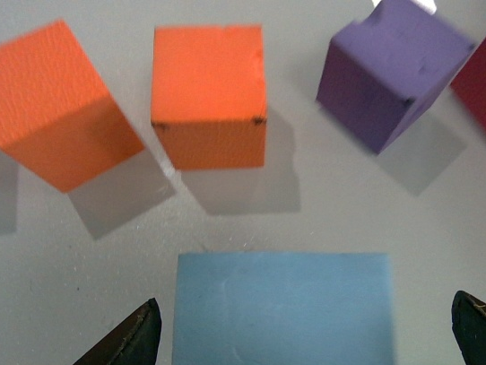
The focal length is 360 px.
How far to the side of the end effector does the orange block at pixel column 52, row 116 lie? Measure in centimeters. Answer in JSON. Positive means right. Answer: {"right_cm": -11.2}
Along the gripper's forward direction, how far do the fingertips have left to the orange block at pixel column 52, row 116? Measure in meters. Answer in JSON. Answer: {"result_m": 0.097}
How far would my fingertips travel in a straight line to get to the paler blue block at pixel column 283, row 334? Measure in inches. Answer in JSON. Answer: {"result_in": 0.5}
